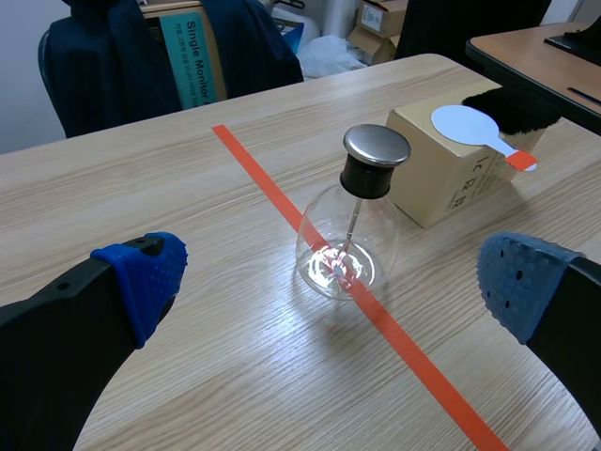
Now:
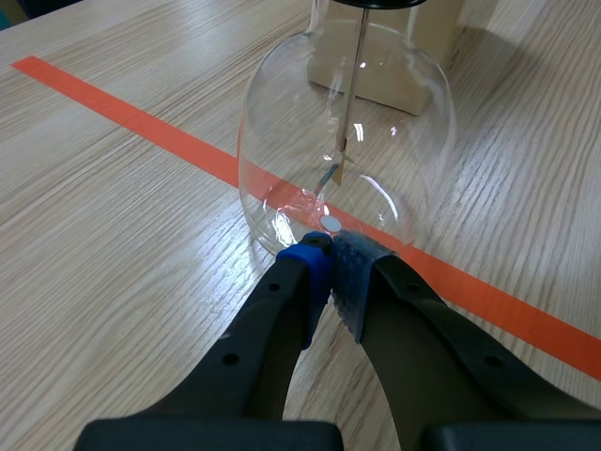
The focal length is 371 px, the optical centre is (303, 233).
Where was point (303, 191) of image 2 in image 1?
[333, 249]
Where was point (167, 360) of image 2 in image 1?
[238, 303]
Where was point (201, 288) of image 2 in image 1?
[263, 279]
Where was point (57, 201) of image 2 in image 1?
[214, 213]
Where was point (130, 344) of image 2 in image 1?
[226, 290]
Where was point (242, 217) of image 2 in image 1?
[295, 253]
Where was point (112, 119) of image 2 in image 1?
[252, 176]
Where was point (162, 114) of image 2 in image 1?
[278, 181]
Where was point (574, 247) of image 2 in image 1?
[468, 333]
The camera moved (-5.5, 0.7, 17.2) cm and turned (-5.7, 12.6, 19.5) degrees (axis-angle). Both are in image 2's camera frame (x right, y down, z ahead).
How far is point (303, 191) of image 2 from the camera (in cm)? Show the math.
In image 1: (333, 249)
Lens distortion: small
Corrected for the turn = (333, 249) rotated by (5.7, -12.6, -19.5) degrees = (250, 215)
Disparity in x = 250 - 303 = -53 px
Pixels from centre = 250 - 303 = -53 px
Depth = (focal length * move right - pixels from centre * move ahead) / disparity = (371 * (-5.5) - (-53) * 17.2) / (-53) = (-2040.5 - (-911.6)) / (-53) = -1128.9 / (-53) = 21.3 cm
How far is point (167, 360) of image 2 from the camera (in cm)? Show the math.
In image 1: (238, 303)
Lens distortion: small
Corrected for the turn = (238, 303) rotated by (5.7, -12.6, -19.5) degrees = (175, 301)
Disparity in y = 301 - 360 = -59 px
Pixels from centre = 301 - 233 = 68 px
Depth = (focal length * move down - pixels from centre * move ahead) / disparity = (371 * 0.7 - 68 * 17.2) / (-59) = (259.7 - 1169.6) / (-59) = -909.9 / (-59) = 15.4 cm
